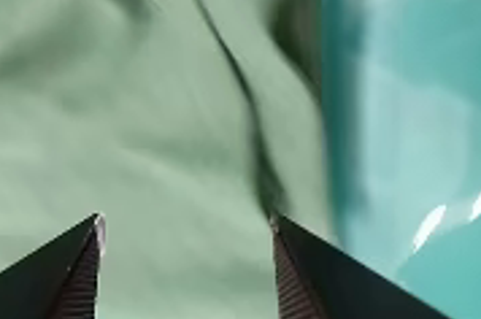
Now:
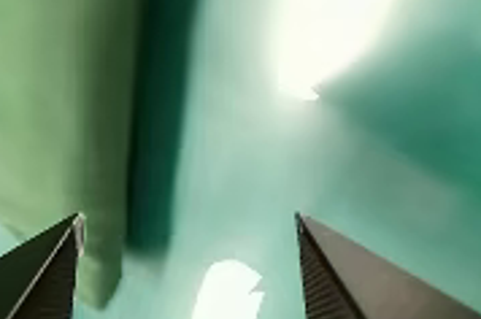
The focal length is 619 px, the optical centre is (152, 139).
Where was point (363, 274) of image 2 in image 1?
on the gripper
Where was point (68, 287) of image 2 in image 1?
on the gripper
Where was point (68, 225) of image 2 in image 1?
on the gripper
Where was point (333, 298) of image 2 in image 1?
on the gripper
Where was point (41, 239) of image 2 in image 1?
on the gripper
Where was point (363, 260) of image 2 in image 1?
on the gripper
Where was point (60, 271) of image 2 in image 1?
on the gripper
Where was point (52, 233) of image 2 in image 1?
on the gripper
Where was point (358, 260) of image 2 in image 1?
on the gripper
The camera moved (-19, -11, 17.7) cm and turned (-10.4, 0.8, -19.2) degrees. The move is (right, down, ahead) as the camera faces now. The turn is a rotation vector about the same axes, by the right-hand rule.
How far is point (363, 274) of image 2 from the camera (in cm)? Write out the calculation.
Same point in image 1: it moves with the camera, so can't triangulate
Estimated depth: about 12.4 cm
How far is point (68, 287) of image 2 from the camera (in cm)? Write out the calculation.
Same point in image 1: it moves with the camera, so can't triangulate
Estimated depth: about 15.7 cm
